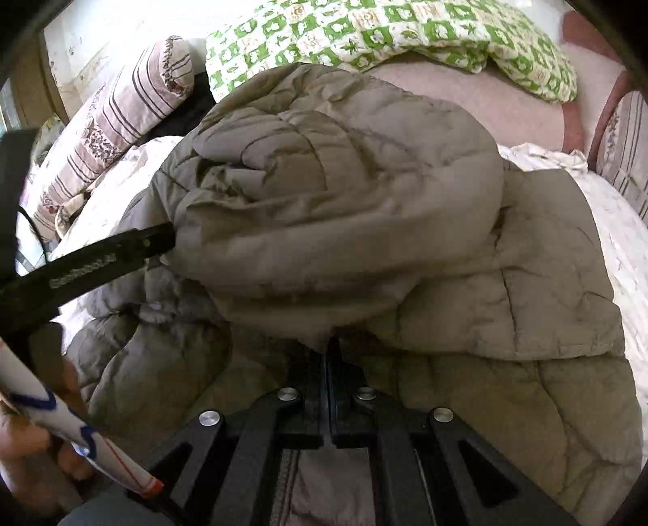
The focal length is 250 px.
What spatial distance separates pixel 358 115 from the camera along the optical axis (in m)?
0.149

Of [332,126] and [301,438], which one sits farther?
[332,126]

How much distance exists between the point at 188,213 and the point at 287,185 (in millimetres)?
56

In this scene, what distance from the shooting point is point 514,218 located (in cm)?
12.3

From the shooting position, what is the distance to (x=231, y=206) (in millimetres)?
117

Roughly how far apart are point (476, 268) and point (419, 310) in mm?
41

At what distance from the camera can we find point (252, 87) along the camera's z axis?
0.550ft

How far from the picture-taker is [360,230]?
10.5 cm

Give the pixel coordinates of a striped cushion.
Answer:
[624,142]

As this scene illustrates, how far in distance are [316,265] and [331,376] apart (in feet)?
0.155

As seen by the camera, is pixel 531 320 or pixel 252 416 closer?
pixel 252 416

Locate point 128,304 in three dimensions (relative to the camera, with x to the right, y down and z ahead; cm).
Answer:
(-15.4, 2.0, 15.8)

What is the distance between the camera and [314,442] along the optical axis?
6.5 cm

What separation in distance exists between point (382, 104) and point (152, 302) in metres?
0.219

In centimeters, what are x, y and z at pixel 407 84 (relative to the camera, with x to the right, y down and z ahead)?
(14.1, -31.4, 29.2)

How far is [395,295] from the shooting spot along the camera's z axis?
4.64 inches

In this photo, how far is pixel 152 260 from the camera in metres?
0.141

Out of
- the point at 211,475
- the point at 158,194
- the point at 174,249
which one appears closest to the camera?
the point at 211,475
